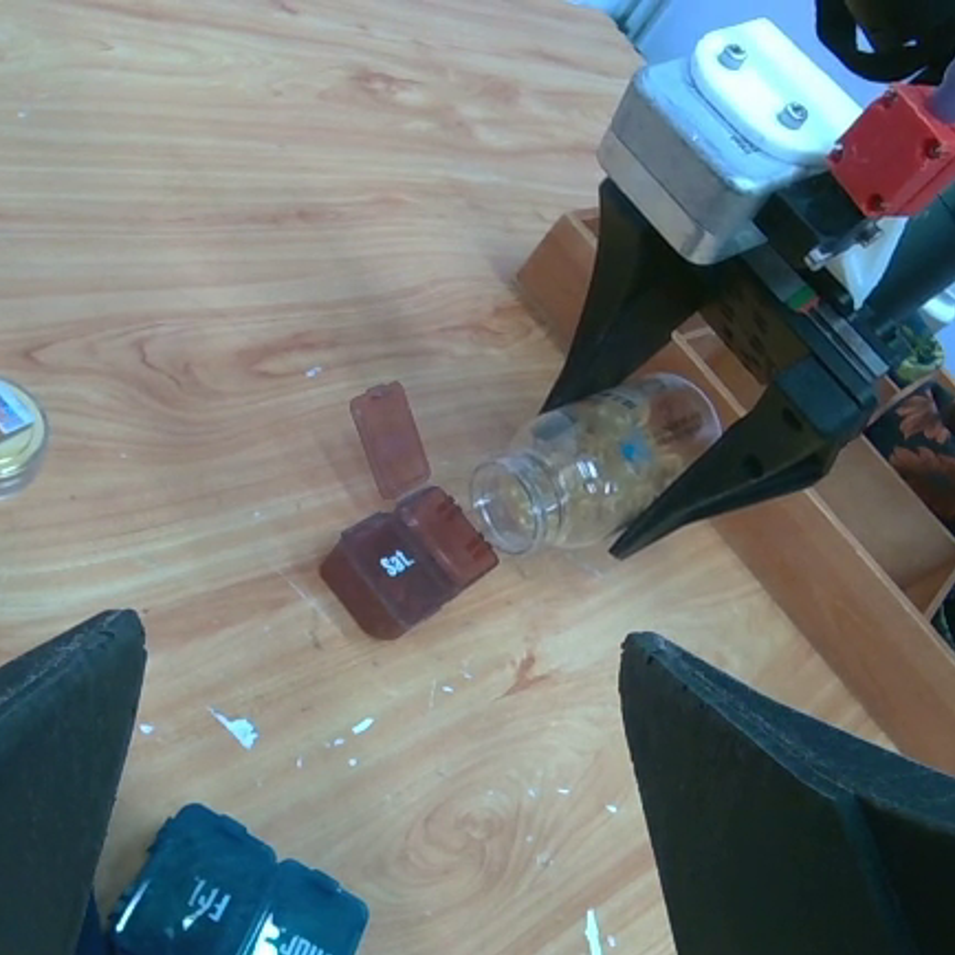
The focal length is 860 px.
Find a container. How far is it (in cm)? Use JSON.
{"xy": [586, 467], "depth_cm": 29.3}
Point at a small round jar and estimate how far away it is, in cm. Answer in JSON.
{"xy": [1, 471], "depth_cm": 25.5}
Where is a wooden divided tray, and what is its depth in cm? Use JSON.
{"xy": [857, 560], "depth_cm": 38.7}
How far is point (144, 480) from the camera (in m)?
0.29
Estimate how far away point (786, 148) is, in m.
0.18
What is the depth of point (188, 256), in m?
0.36
